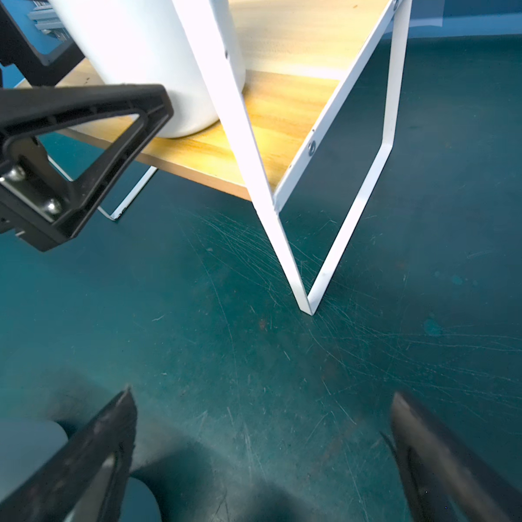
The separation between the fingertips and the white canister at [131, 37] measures 15.1 cm.
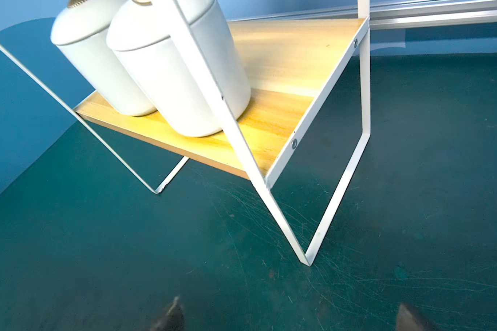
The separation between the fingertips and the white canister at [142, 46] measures 16.1 cm.
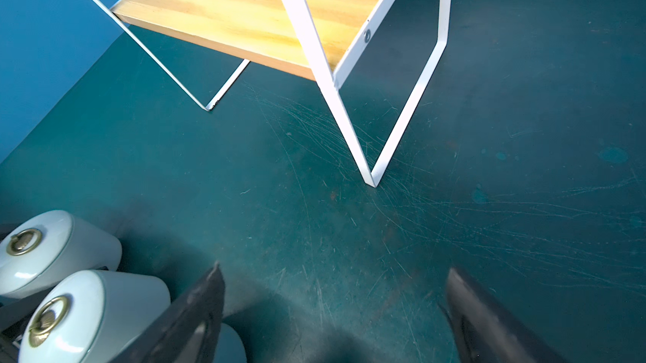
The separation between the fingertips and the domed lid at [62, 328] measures 23.7 cm.
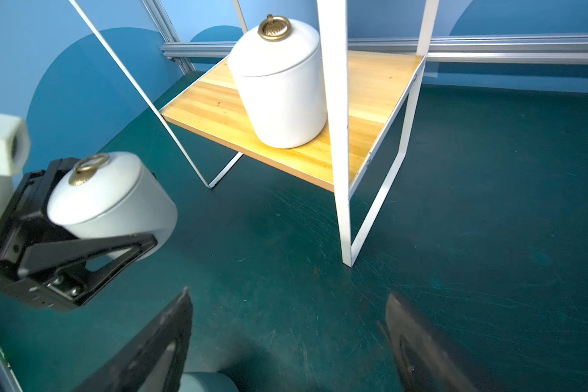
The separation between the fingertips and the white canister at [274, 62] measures 14.9 cm.
